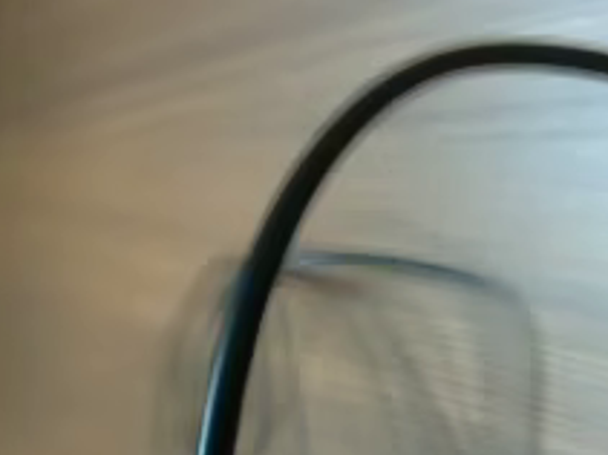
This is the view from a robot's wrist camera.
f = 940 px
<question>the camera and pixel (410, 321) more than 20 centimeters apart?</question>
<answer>yes</answer>
